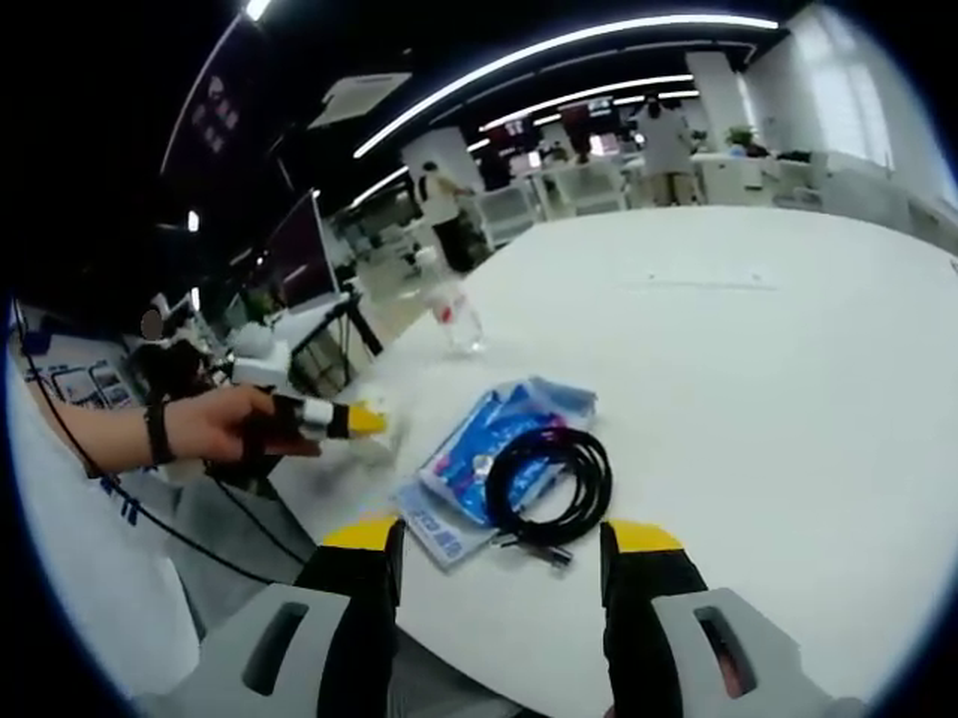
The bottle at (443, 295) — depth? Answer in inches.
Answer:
around 17.7 in
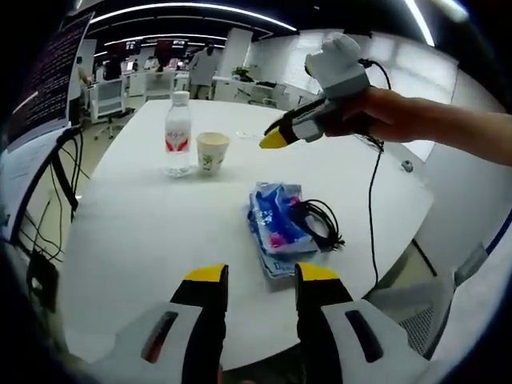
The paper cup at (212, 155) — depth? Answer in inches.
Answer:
around 13.1 in
